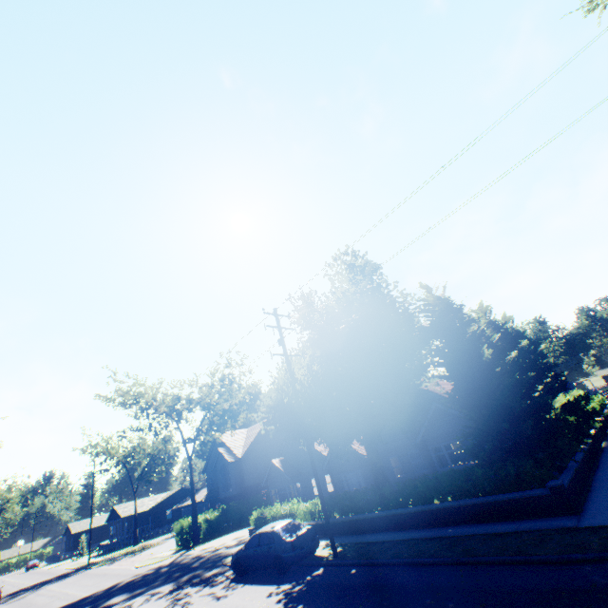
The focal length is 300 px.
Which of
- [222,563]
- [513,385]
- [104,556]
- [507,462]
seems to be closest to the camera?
[507,462]

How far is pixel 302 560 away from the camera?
13453 mm

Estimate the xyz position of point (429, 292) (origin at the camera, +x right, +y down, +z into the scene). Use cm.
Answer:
(714, -67, 1723)

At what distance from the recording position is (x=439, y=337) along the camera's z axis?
16.3 metres

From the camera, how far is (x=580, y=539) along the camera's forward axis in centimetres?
805

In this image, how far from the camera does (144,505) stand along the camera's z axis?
2264 inches

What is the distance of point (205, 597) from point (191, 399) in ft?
78.0

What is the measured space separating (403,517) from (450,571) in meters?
5.44

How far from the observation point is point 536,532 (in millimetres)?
9250

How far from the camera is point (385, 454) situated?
1005 inches

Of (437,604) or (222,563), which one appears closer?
(437,604)

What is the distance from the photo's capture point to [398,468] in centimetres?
3472

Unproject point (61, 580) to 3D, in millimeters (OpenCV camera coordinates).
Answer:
(-25600, 29207, 32062)

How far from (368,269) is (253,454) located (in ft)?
114

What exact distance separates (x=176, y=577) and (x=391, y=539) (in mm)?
13947

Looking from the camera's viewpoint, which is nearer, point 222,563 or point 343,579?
point 343,579

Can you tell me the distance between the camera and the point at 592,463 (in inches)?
583

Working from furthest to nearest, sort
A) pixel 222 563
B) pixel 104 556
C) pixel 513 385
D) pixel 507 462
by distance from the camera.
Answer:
pixel 104 556, pixel 222 563, pixel 513 385, pixel 507 462

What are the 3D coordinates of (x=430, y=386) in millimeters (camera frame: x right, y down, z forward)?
(9902, 6416, 23734)

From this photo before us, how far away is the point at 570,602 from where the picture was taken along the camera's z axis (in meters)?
5.96

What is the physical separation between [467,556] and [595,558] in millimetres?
3157

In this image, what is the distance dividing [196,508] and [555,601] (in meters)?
32.5
